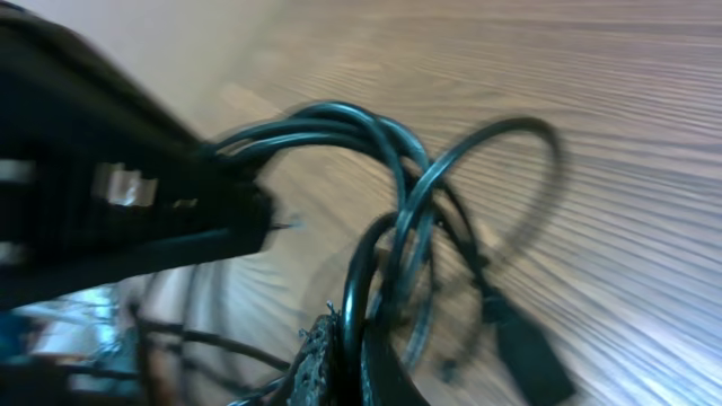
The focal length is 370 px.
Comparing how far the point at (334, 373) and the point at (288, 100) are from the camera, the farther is the point at (288, 100).
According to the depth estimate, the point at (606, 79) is 11.5 inches from the camera.
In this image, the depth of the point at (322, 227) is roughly 15.8 inches.
